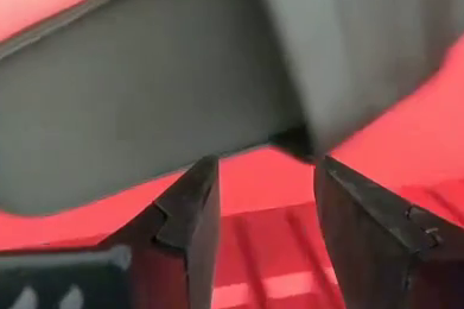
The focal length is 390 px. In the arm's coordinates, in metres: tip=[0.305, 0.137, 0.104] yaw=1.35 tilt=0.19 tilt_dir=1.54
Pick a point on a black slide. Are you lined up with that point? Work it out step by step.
Black slide: at (255, 45)
Where the gripper would land: (219, 84)
Gap right in the picture: about 0.018 m
Gap up in the picture: about 0.019 m
Picture right, in the arm's axes = (cos(yaw), sin(yaw)) = (cos(1.35), sin(1.35)) = (0.219, 0.976)
Picture up, in the arm's axes = (-sin(yaw), cos(yaw)) = (-0.976, 0.219)
Move = gap right * picture right + gap up * picture up = 0.018 * (0.219, 0.976) + 0.019 * (-0.976, 0.219) = (-0.015, 0.022) m
Goal = tip + move = (0.305, 0.137) + (-0.015, 0.022) = (0.290, 0.159) m
Distance to move = sqrt((-0.015)^2 + 0.022^2) = 0.027 m
Lined up (within 0.02 m)? 0.027 >= 0.02, so no
